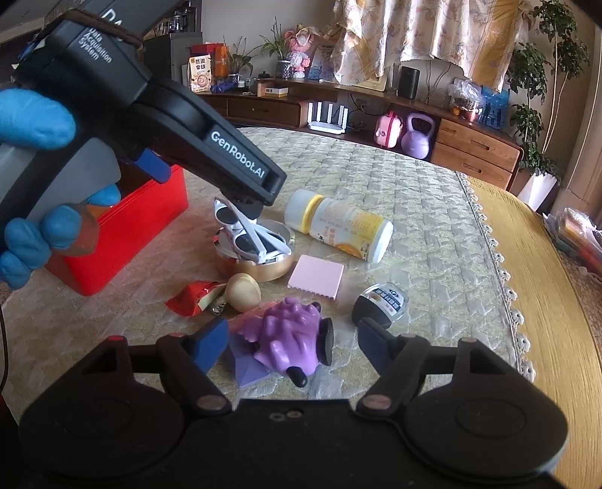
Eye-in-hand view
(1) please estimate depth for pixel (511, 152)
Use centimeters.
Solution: 112.1cm
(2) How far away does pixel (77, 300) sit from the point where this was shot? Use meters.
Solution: 0.210m
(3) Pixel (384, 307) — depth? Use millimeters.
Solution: 215mm
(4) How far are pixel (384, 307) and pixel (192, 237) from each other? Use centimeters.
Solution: 20.7cm
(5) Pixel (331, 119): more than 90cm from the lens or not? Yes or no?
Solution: Yes
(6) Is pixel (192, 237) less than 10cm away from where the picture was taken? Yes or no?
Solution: No
